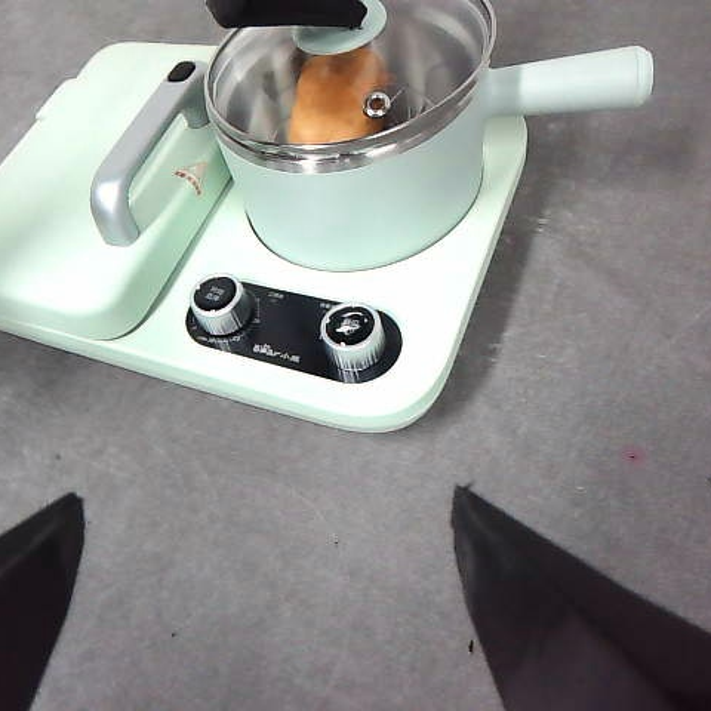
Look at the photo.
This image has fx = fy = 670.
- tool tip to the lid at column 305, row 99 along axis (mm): 288
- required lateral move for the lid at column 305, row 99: right
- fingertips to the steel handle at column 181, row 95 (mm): 359
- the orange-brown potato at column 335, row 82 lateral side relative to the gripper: right
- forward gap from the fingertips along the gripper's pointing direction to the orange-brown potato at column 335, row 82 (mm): 290
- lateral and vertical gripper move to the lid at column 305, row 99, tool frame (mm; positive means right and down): (21, -69)
